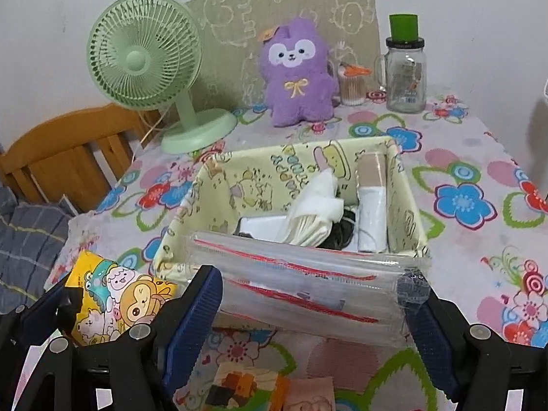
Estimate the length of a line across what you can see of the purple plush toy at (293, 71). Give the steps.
True span ≈ 12.6 cm
Opposite edges: (262, 76), (328, 66)
Span in pixels = √((328 - 262)² + (76 - 66)²) = 67 px
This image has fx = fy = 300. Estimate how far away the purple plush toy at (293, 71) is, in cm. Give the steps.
Distance = focal length × true span / span in pixels = 300 × 12.6 / 67 = 56.4 cm
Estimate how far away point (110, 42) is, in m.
0.368
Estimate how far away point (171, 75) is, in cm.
42.9
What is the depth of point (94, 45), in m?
0.368
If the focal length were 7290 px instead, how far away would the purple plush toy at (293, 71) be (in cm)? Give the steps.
Distance = focal length × true span / span in pixels = 7290 × 12.6 / 67 = 1371.0 cm
